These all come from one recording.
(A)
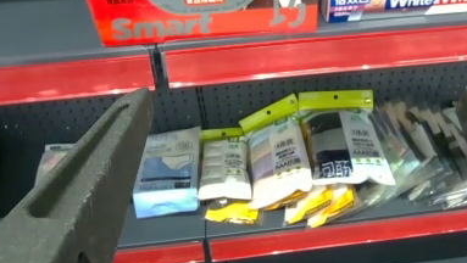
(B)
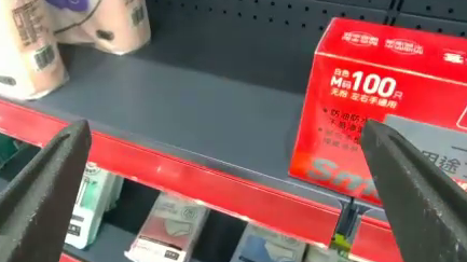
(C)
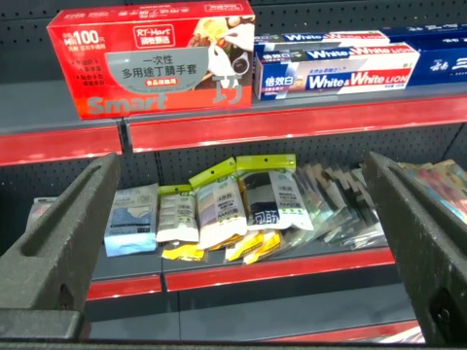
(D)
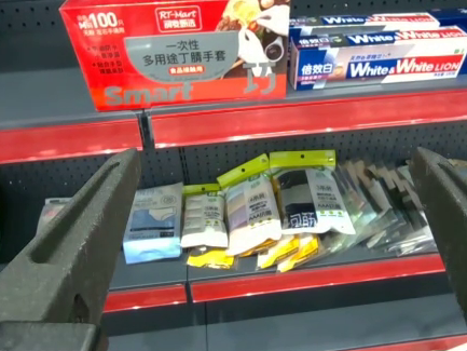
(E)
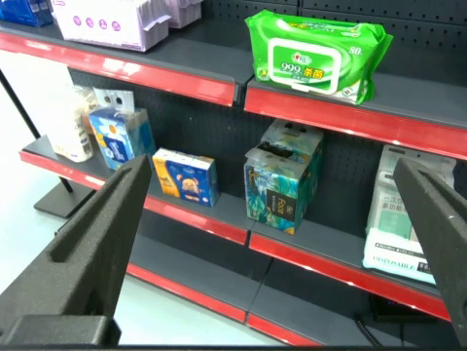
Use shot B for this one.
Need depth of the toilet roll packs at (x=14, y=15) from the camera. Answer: approx. 32.5 centimetres
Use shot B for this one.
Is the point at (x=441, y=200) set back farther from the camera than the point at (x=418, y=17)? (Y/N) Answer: N
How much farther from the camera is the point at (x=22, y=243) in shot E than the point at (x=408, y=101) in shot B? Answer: 102.0 centimetres
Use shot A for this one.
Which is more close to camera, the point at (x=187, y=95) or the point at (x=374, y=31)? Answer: the point at (x=374, y=31)
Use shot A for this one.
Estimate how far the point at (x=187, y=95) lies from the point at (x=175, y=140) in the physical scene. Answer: approx. 9.3 centimetres
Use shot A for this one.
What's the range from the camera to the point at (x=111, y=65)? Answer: approx. 43.3 centimetres
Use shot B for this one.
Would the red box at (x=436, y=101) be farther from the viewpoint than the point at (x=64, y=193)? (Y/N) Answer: Y
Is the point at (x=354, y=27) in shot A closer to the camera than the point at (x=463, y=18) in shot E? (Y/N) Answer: Y
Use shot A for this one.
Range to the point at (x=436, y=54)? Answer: approx. 42.4 centimetres
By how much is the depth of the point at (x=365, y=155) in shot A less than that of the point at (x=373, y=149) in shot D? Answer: 19.0 centimetres
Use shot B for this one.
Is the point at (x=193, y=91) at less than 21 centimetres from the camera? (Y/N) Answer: N
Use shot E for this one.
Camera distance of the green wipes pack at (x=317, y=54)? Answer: approx. 45.0 centimetres
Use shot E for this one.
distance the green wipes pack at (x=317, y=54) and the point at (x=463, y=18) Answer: approx. 34.8 centimetres
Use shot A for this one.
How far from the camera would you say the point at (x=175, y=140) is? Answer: approx. 82.4 centimetres
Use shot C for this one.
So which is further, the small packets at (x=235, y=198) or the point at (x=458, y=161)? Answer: the point at (x=458, y=161)
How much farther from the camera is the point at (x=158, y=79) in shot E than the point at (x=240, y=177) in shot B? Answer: 28.0 centimetres
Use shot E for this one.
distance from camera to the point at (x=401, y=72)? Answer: approx. 56.0 centimetres
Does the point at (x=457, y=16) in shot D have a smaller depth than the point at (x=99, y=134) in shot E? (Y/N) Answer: Y
